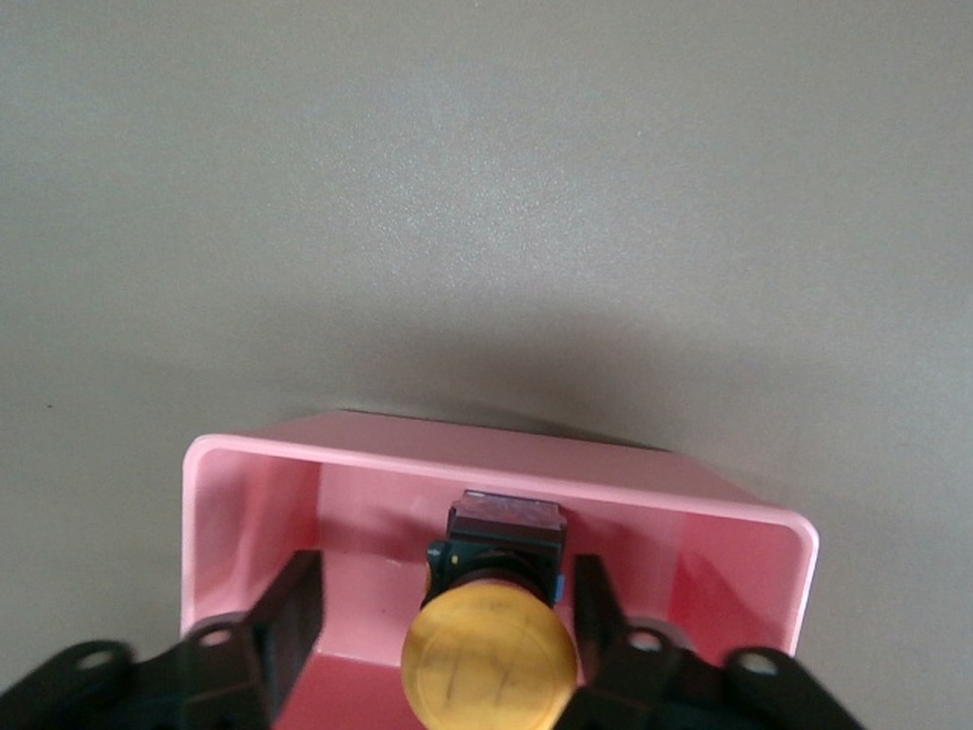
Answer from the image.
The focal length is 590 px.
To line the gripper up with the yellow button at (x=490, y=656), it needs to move 1.0 cm to the right.
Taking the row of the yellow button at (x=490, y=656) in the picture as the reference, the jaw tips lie above it.
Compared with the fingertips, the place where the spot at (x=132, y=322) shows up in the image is higher.
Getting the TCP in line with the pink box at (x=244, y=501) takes 5.5 cm to the left and 2.5 cm up.
